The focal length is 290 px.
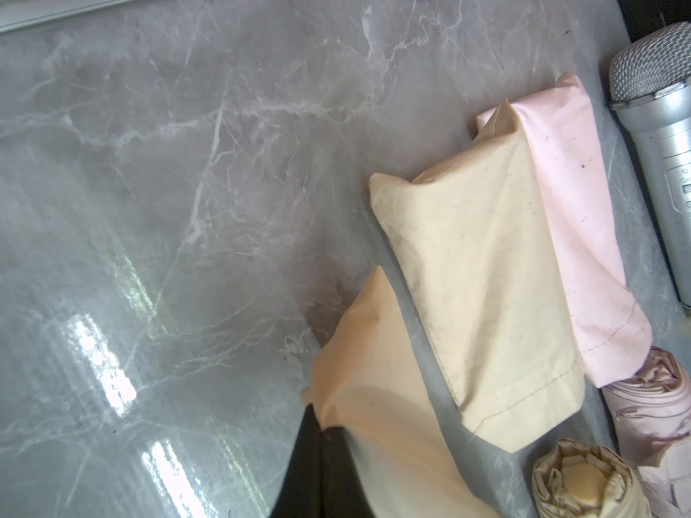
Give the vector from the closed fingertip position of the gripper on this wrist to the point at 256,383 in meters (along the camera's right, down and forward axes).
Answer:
(-0.035, 0.006, 0.040)

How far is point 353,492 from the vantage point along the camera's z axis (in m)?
0.06

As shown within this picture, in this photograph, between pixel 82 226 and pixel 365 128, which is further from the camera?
pixel 365 128

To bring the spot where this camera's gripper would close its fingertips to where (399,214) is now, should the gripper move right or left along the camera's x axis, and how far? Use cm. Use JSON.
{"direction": "right", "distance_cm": 3.2}

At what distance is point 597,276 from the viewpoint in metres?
0.20

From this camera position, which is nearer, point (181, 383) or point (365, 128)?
point (181, 383)

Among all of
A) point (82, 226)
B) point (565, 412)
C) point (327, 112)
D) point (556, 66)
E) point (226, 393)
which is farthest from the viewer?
point (556, 66)

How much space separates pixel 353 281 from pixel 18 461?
0.496 ft

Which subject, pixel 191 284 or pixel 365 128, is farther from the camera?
pixel 365 128

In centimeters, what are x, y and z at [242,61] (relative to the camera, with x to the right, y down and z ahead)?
(-5.0, -8.8, 13.3)

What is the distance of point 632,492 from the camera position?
17.3 centimetres

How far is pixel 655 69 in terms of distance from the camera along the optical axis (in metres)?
0.21

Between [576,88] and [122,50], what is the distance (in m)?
0.24

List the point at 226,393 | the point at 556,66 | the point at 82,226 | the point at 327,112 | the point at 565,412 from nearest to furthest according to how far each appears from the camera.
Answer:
the point at 82,226
the point at 226,393
the point at 327,112
the point at 565,412
the point at 556,66

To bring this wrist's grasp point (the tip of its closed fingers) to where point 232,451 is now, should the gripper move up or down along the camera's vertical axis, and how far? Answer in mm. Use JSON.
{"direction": "down", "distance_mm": 34}

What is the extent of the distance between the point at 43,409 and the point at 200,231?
86mm

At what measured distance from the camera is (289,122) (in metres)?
0.14

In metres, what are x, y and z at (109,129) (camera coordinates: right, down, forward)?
(-0.098, -0.050, 0.112)

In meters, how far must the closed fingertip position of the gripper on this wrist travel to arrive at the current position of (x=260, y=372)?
0.05

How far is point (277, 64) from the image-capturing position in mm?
140

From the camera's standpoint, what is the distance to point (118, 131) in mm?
113

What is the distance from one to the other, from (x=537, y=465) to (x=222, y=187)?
24.8cm

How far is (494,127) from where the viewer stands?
0.476 ft

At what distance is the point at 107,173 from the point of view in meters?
0.11

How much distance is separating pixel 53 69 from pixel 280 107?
9.0cm

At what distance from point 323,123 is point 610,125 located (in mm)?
243

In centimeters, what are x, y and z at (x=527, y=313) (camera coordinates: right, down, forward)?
(9.2, 2.6, 15.7)
